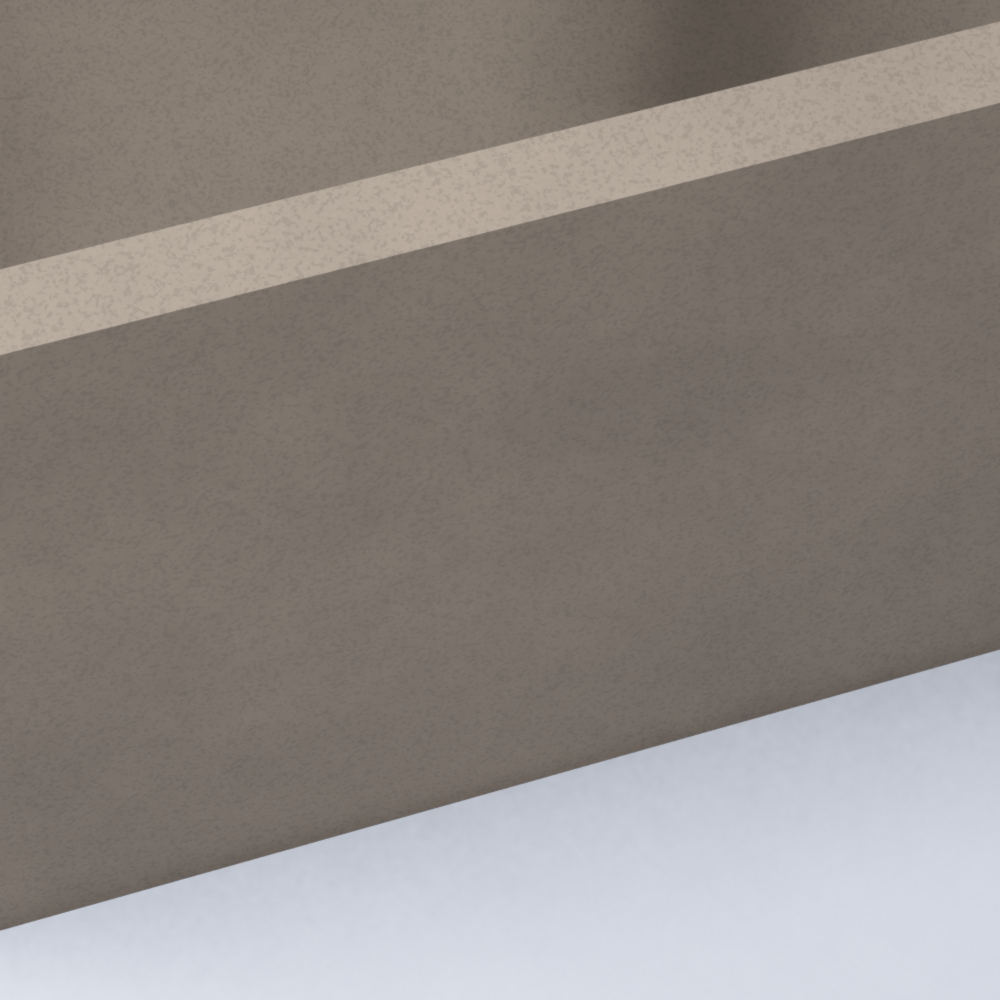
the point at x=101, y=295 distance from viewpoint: 57 cm.
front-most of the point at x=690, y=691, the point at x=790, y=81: The point at x=790, y=81.
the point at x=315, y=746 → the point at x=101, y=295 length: 14 cm.
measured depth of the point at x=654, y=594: 68 cm.
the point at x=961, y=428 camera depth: 67 cm.
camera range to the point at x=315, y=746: 68 cm.
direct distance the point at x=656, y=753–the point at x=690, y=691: 2 cm.
